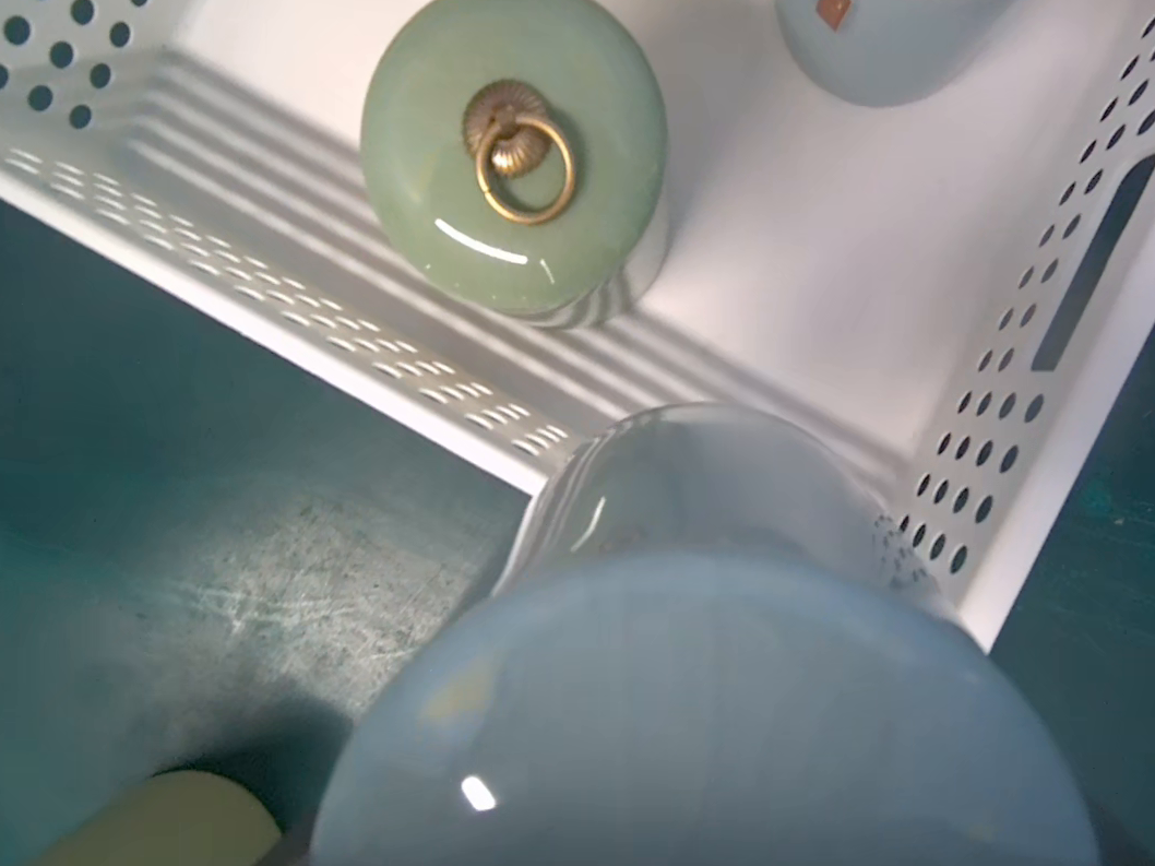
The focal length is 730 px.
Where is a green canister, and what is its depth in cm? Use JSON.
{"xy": [511, 111], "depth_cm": 17.8}
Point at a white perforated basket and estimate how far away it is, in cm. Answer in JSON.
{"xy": [919, 275], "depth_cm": 27.4}
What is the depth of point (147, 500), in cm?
27.7
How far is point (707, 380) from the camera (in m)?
0.275
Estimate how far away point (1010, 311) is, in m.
0.262
